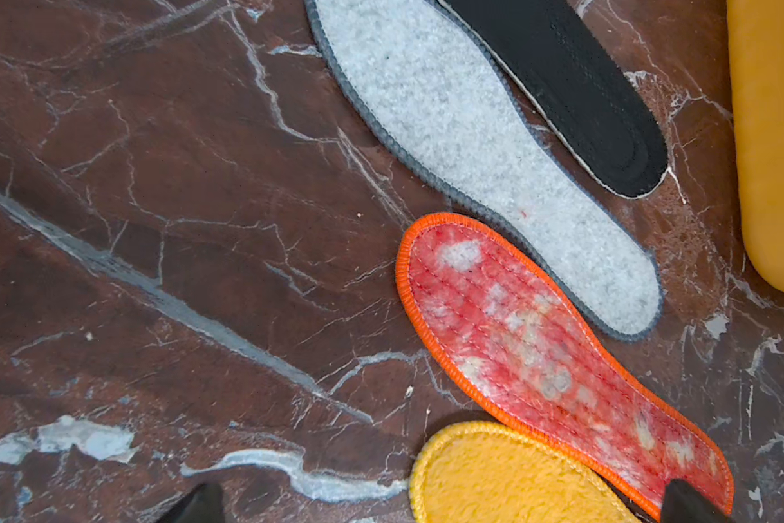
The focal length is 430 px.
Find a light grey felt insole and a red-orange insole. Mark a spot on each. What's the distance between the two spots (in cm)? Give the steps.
Light grey felt insole: pixel (419, 77), depth ≈ 23.1 cm
Red-orange insole: pixel (505, 332), depth ≈ 22.5 cm
Offset in the image plane ≈ 13.4 cm
Depth offset = 23.1 − 22.5 = 0.6 cm
Total distance = √(offset in the image plane² + depth offset²) = √(13.4² + 0.6²) = 13.4 cm
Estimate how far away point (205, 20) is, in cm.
20.4
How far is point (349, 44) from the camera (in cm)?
21.9
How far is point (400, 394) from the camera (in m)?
0.208
